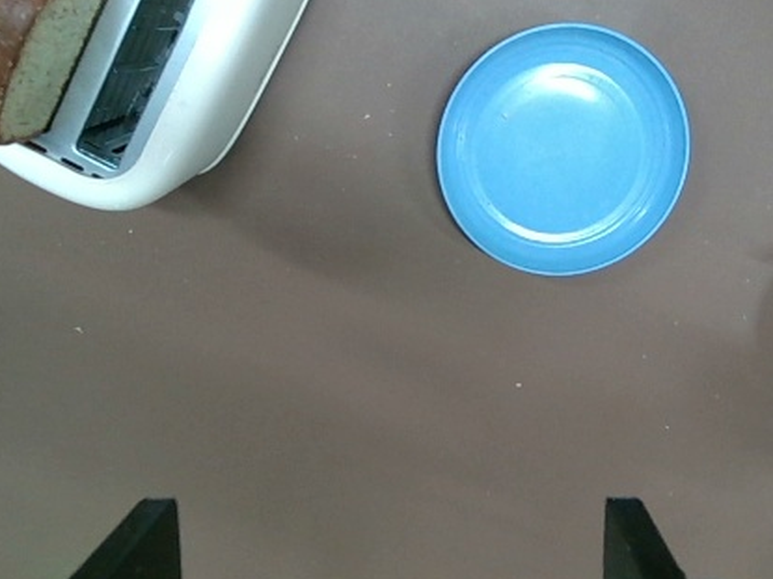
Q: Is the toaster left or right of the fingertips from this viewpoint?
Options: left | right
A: left
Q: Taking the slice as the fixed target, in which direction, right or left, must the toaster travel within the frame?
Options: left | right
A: left
